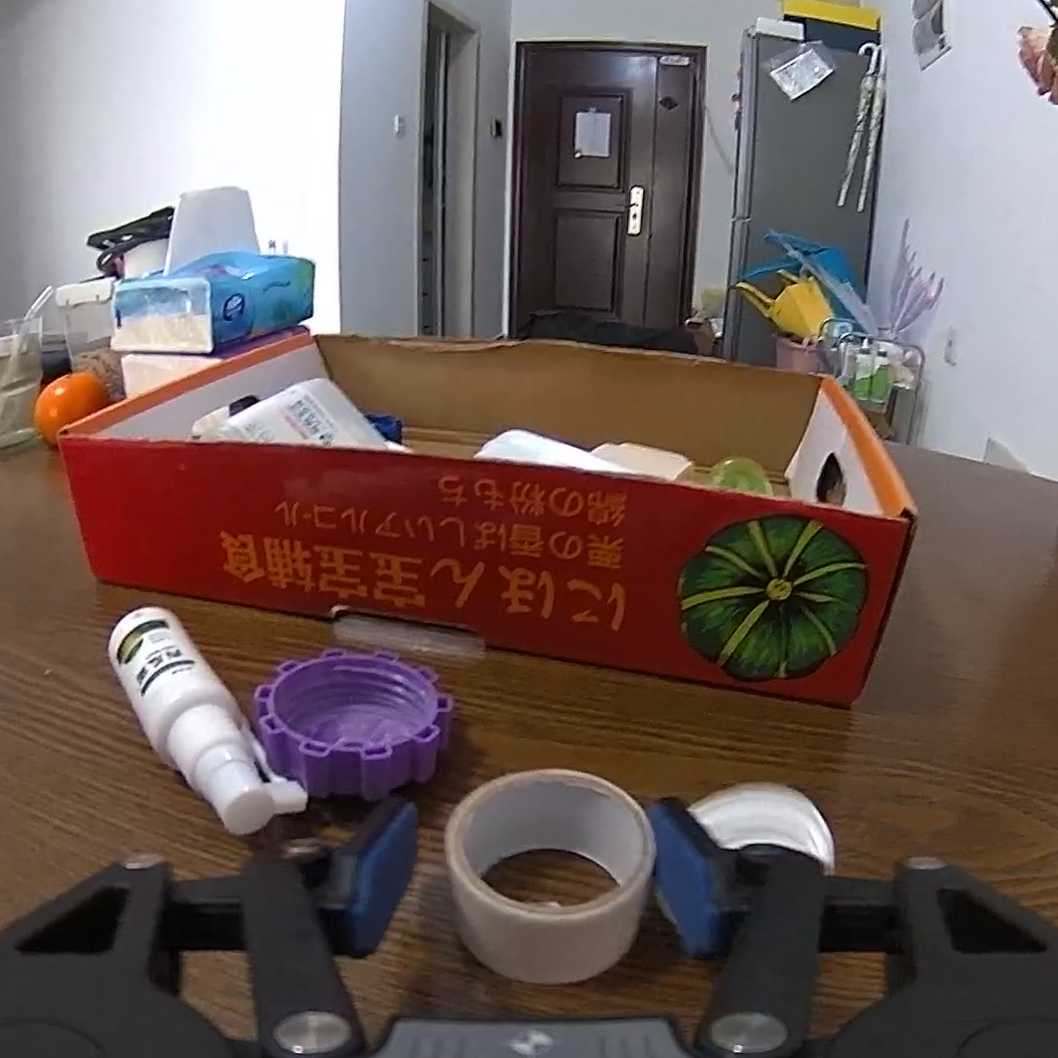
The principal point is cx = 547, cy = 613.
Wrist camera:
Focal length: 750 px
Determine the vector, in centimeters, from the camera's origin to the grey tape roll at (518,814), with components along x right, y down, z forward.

(-0.3, 3.7, 15.7)

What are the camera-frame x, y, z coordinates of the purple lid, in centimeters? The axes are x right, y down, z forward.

(-5.6, 2.4, 21.0)

